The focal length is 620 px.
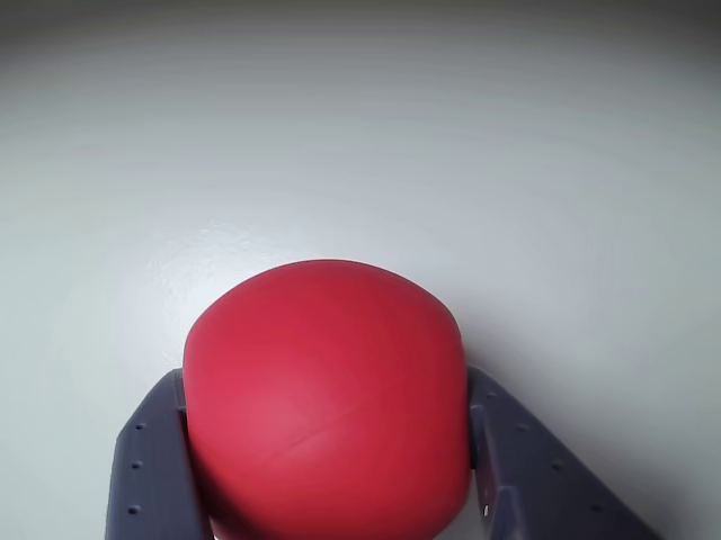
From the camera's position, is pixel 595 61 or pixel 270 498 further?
pixel 595 61

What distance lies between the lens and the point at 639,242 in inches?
8.10

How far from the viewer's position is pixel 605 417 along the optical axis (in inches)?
7.54

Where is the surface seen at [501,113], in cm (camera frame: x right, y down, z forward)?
(3.5, -5.5, 21.6)

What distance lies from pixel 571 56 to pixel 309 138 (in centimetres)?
10.7

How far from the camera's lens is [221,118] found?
21.4 centimetres

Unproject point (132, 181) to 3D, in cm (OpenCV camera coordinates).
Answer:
(-10.1, -3.1, 20.6)

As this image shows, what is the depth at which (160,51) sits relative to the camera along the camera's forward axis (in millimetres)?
221

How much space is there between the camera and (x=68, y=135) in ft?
0.694

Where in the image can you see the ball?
(328, 394)

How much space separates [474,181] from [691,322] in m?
0.093

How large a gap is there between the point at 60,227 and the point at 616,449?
0.218 m

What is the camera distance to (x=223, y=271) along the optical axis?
0.201 metres

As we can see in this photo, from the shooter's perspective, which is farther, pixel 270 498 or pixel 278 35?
pixel 278 35

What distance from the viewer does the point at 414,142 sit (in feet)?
0.696

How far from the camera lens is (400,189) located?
0.681 ft

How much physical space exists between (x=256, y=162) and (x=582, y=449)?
149 mm
